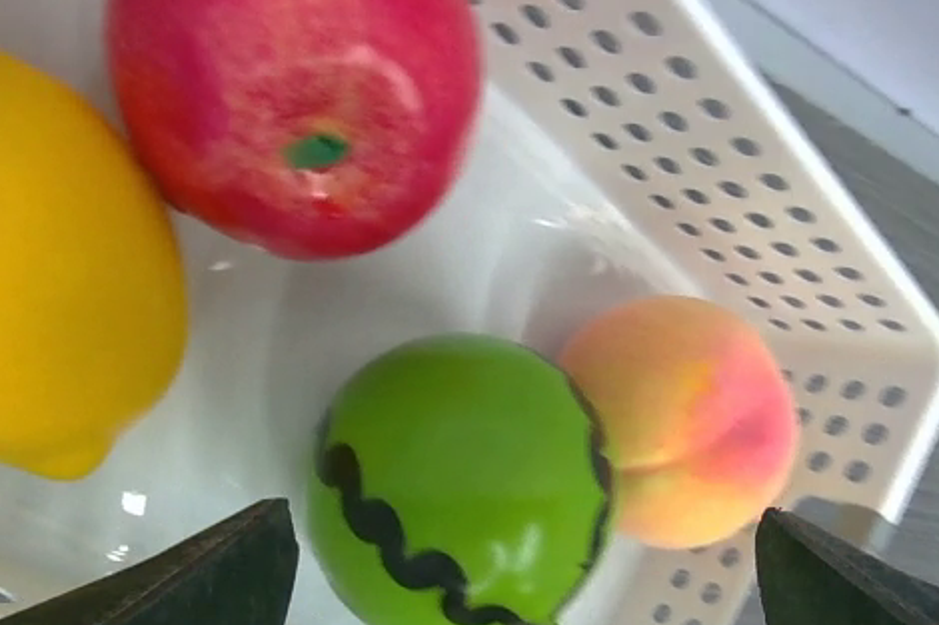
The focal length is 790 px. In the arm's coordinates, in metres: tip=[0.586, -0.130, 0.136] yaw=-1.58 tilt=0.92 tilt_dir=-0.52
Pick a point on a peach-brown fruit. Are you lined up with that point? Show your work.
Peach-brown fruit: at (688, 392)
Spot straight below the gripper: (469, 499)
Offset right in the image ≈ 0.078 m
Offset up in the image ≈ 0.020 m
Image right, in the arm's axes = (cos(yaw), sin(yaw)) = (cos(-1.58), sin(-1.58)) = (-0.009, -1.000)
Image up, in the arm's axes = (-sin(yaw), cos(yaw)) = (1.000, -0.009)
Move = offset right × image right + offset up × image up = 0.078 × (-0.009, -1.000) + 0.020 × (1.000, -0.009) = (0.019, -0.078) m
Goal = tip + move = (0.586, -0.130) + (0.019, -0.078) = (0.605, -0.208) m
Distance to move = √(0.019² + (-0.078)²) = 0.080 m
Lined up (within 0.02 m)? 0.080 ≥ 0.02, so no
